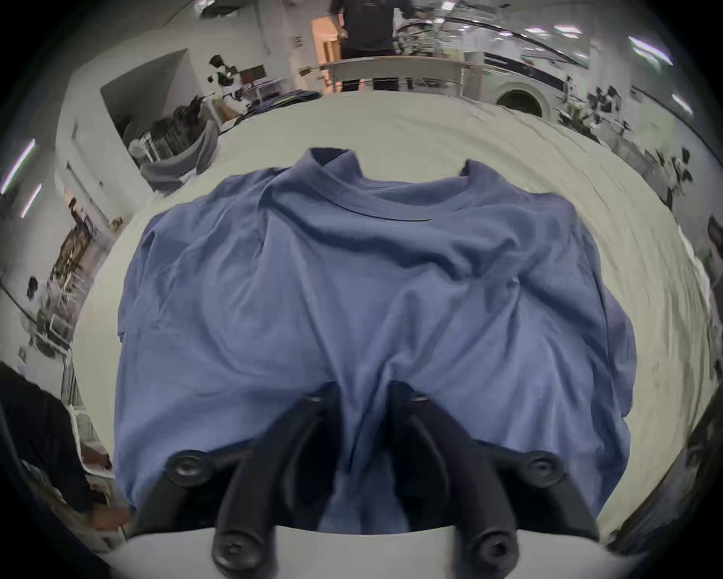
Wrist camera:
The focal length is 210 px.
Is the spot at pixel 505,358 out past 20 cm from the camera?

no

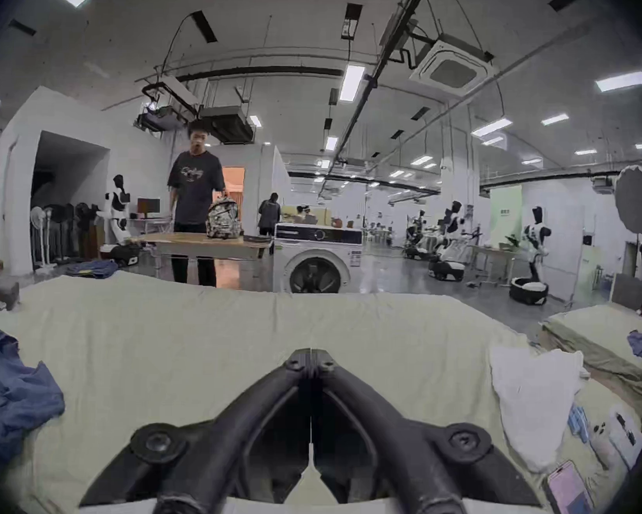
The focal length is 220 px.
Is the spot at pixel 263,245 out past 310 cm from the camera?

no

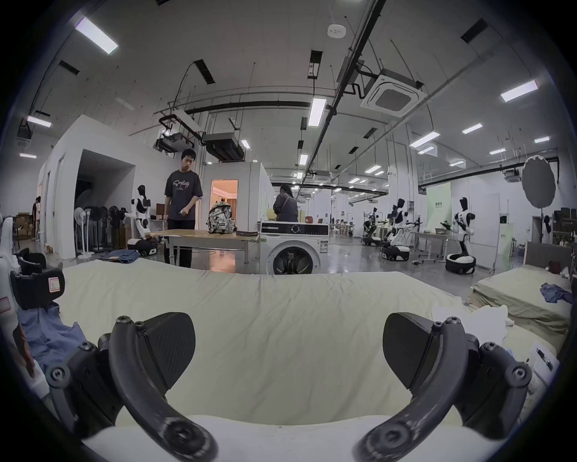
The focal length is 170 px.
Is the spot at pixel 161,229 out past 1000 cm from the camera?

no

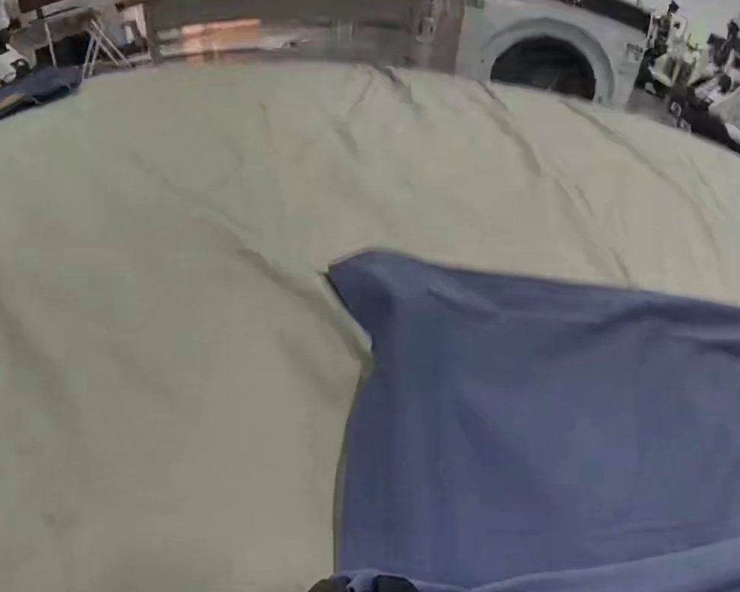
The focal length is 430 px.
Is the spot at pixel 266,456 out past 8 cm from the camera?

yes

